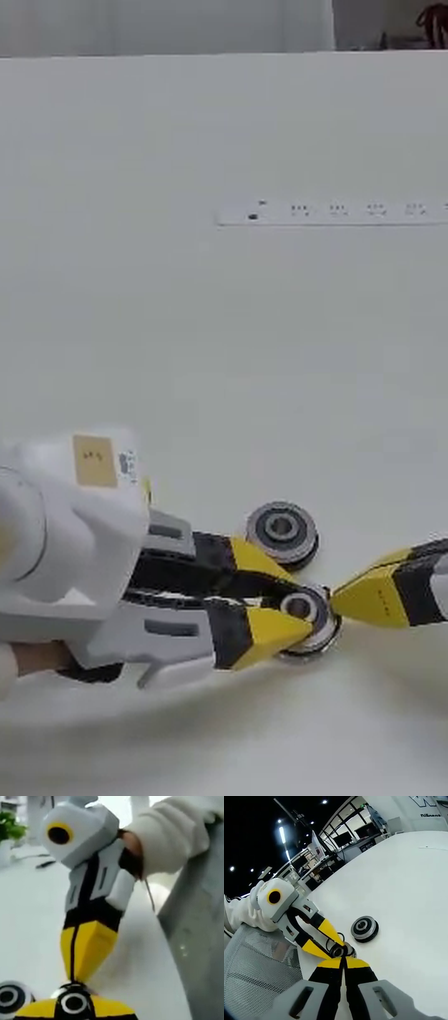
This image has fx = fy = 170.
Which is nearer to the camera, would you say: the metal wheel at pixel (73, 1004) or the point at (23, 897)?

The metal wheel at pixel (73, 1004)

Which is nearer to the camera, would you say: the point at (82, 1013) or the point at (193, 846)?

The point at (82, 1013)

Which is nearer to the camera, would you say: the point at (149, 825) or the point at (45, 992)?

The point at (45, 992)

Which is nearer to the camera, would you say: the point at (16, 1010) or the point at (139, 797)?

The point at (16, 1010)

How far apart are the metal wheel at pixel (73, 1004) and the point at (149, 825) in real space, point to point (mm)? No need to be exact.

Approximately 229 mm

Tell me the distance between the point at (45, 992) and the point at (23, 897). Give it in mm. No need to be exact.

Approximately 262 mm

